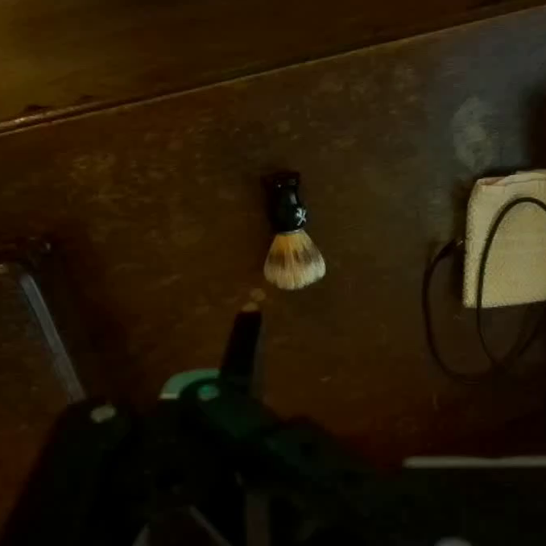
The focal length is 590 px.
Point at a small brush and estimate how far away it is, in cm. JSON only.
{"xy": [295, 265], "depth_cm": 54.3}
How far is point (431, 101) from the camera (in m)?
0.562
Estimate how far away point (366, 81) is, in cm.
54.4
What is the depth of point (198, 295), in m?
0.572
